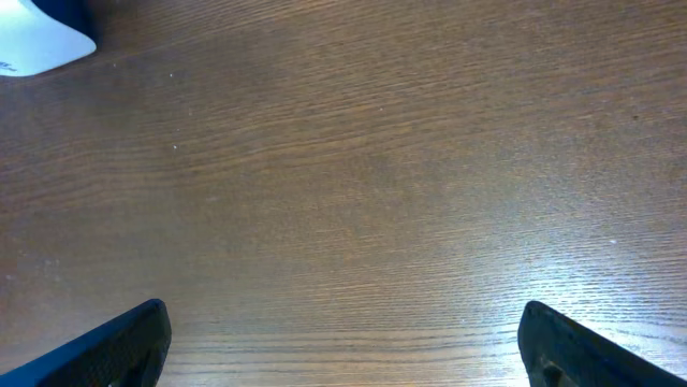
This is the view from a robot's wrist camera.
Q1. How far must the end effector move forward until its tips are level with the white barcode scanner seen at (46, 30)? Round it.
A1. 18 cm.

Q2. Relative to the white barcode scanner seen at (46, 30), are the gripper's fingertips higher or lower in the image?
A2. Lower.

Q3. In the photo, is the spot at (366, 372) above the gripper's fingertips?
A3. No.

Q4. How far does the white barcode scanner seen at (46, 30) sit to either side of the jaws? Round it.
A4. Left by 20 cm.

